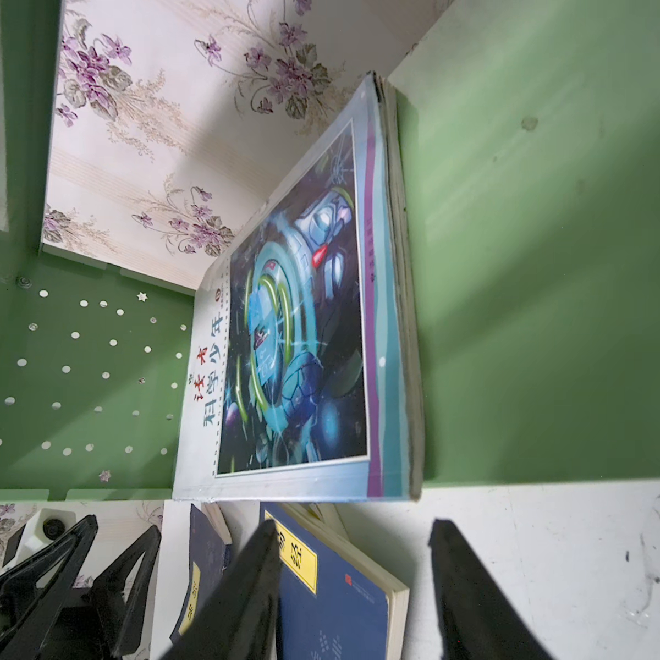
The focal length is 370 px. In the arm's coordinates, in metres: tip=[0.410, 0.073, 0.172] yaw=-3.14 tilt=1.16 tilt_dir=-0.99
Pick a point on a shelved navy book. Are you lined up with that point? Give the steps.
Shelved navy book: at (345, 601)
Where the gripper would land, going straight down: (597, 515)
Error right in the image ≈ -0.169 m
Error up in the image ≈ -0.056 m
Image right, in the arm's axes = (cos(yaw), sin(yaw)) = (cos(-3.14), sin(-3.14)) = (-1.000, -0.002)
Image up, in the arm's axes = (-sin(yaw), cos(yaw)) = (0.002, -1.000)
Move = error right × image right + error up × image up = -0.169 × (-1.000, -0.002) + (-0.056) × (0.002, -1.000) = (0.169, 0.056) m
Goal = tip + move = (0.410, 0.073) + (0.169, 0.056) = (0.579, 0.129) m
Length of the move = √(0.169² + 0.056²) = 0.178 m
Lined up (within 0.02 m)? 0.178 ≥ 0.02, so no
